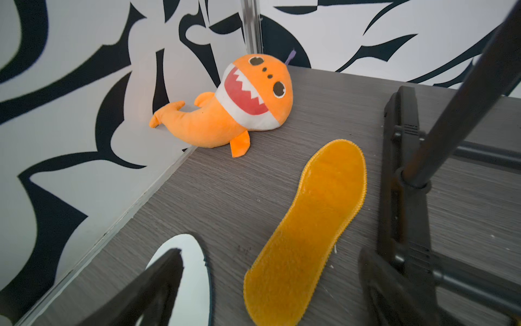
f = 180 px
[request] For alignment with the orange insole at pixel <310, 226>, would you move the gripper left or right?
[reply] Right.
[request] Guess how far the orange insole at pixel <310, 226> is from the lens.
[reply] 19.9 cm.
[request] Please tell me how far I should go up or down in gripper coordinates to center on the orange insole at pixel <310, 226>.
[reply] Down by 6.5 cm.
